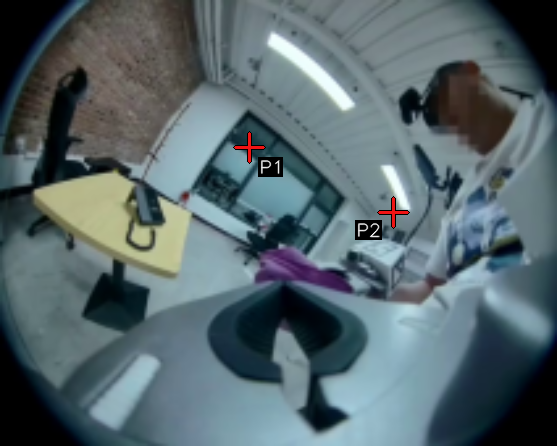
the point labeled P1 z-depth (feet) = 8.8
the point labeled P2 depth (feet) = 9.5
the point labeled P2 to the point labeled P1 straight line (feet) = 13.2
